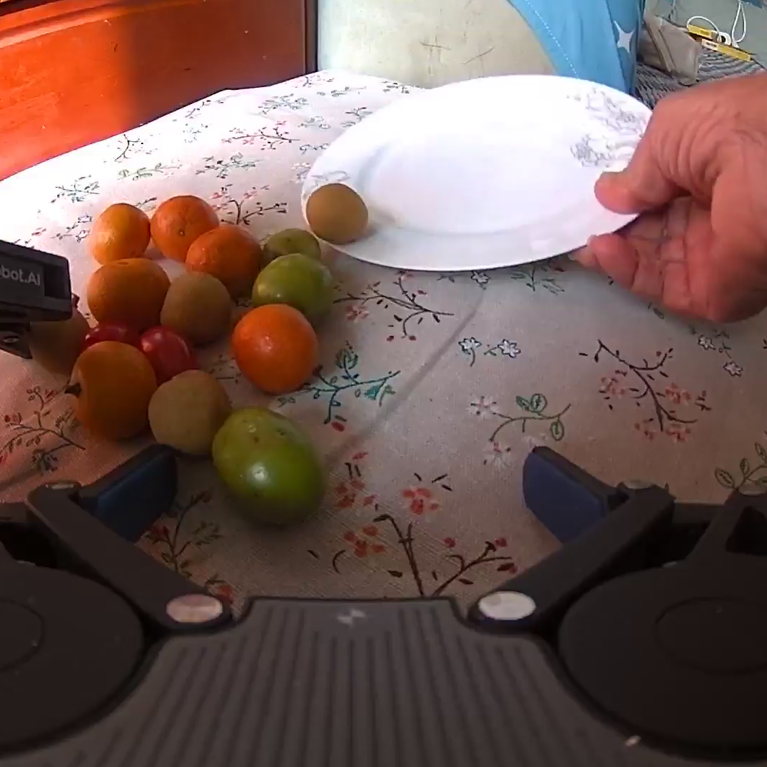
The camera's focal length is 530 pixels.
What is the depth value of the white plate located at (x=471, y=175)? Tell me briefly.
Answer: 26.2 centimeters, roughly.
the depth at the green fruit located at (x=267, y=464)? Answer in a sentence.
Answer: It's 13.1 centimeters away.
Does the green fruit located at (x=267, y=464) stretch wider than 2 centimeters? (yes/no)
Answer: yes
